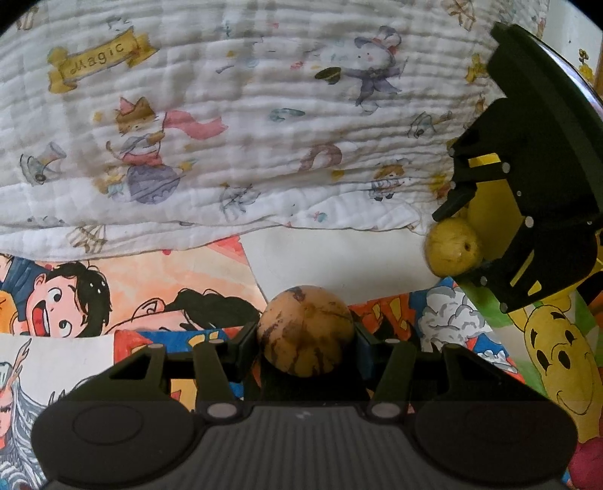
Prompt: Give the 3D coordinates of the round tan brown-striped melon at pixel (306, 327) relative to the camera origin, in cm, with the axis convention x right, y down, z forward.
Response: (0.1, 3.1, 13.1)

